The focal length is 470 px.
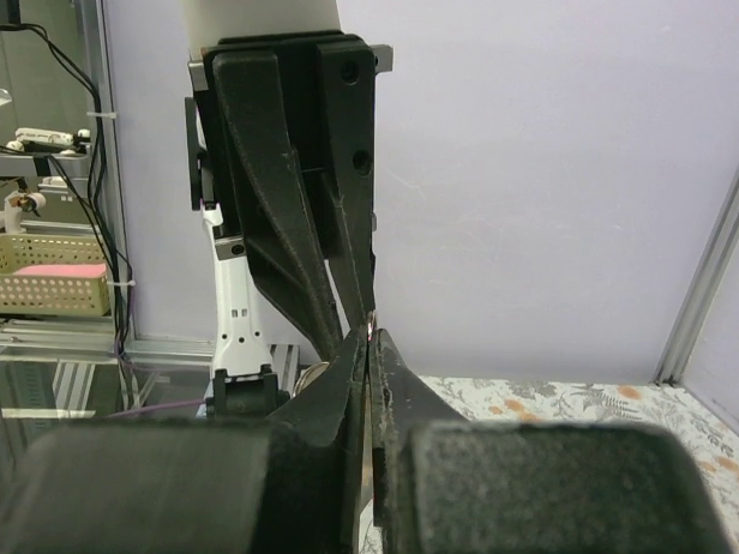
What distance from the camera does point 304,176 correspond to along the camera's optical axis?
19.8 centimetres

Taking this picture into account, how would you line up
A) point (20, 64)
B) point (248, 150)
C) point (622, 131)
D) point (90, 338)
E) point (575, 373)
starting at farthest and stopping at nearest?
point (20, 64) > point (575, 373) > point (90, 338) > point (622, 131) > point (248, 150)

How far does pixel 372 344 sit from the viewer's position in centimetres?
12.7

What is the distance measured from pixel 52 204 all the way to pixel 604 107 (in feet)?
4.253

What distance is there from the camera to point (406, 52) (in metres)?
0.682

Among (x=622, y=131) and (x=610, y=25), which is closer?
(x=610, y=25)

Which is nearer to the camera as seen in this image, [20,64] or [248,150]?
[248,150]

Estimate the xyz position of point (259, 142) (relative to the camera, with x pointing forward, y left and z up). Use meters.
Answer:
(0.167, 0.039, 0.048)

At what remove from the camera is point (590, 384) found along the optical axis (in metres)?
0.839

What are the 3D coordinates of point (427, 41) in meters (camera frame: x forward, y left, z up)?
(0.678, -0.084, 0.341)

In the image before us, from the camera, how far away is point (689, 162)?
768mm

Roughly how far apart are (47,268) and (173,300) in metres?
0.404

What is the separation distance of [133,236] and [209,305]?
16.3cm

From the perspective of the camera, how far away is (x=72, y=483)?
0.032 m

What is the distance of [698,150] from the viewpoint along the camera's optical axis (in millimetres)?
761

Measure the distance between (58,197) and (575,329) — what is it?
51.17 inches

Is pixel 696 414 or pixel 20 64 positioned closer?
pixel 696 414

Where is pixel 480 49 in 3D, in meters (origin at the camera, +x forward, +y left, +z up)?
(0.686, -0.163, 0.334)

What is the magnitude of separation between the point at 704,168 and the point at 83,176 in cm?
98.5

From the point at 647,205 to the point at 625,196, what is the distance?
0.150ft

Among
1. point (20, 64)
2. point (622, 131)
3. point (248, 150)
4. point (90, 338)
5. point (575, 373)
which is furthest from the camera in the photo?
point (20, 64)

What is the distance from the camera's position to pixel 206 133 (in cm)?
18.7

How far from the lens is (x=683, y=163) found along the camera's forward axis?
0.767 meters
